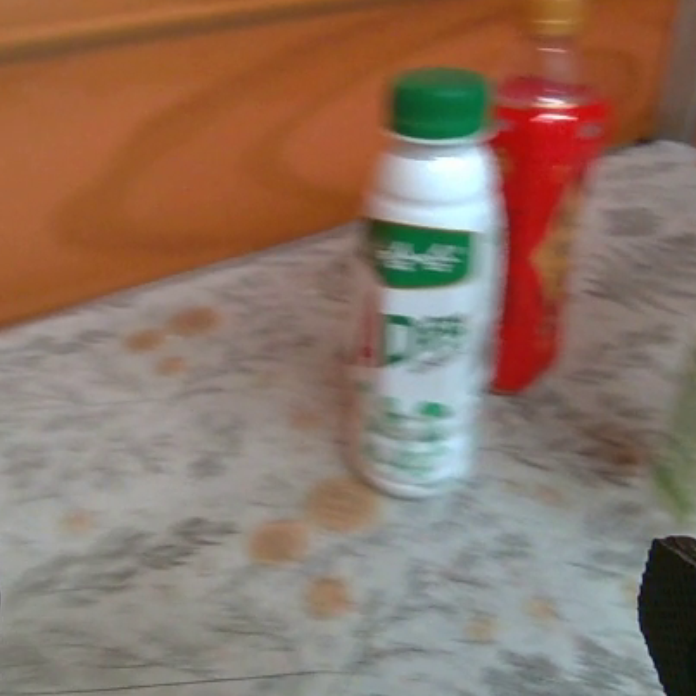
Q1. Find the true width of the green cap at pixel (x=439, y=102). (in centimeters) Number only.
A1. 3.5

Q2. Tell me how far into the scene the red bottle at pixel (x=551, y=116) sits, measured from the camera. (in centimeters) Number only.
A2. 31.5

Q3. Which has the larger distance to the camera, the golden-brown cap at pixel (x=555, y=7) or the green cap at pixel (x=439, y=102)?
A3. golden-brown cap

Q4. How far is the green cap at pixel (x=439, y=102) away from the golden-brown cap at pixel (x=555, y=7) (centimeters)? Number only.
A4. 10.9

